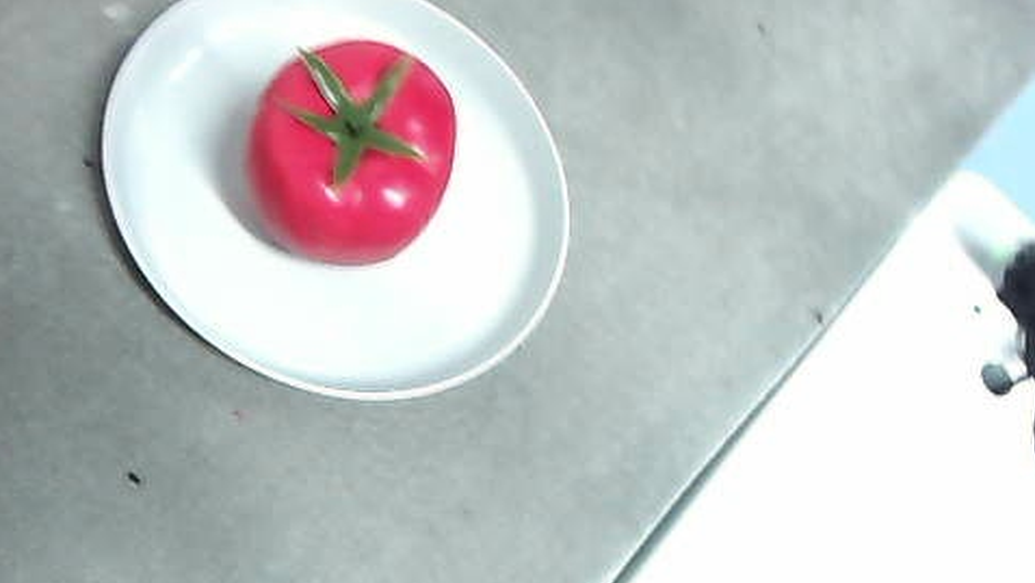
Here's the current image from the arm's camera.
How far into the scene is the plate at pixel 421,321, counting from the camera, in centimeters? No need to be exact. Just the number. 40
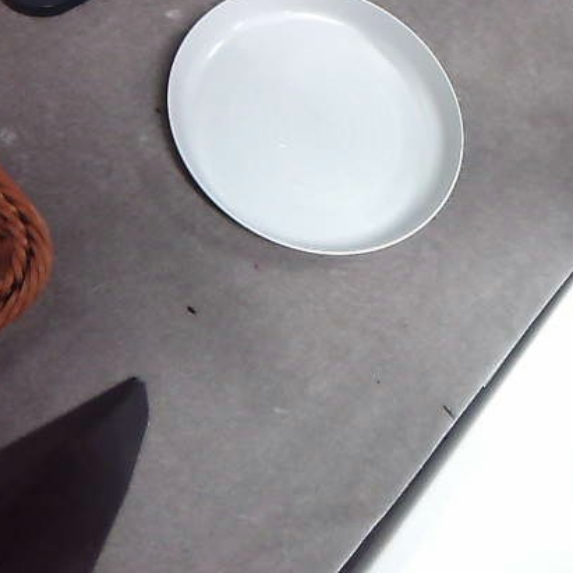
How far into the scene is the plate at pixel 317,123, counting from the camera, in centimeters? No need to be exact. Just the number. 41
